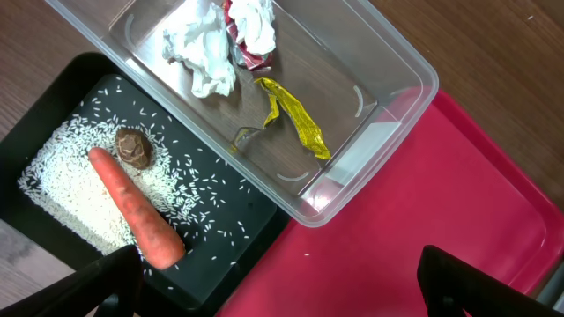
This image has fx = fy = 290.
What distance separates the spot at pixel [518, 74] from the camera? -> The spot at pixel [518, 74] sits about 380 mm away.
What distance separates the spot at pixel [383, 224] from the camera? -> The spot at pixel [383, 224] sits about 357 mm away.
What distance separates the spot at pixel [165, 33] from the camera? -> The spot at pixel [165, 33] sits about 290 mm away.
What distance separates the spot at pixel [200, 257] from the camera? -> The spot at pixel [200, 257] sits about 332 mm away.
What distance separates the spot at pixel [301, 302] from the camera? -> The spot at pixel [301, 302] sits about 346 mm away.
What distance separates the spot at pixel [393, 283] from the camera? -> The spot at pixel [393, 283] sits about 359 mm away.
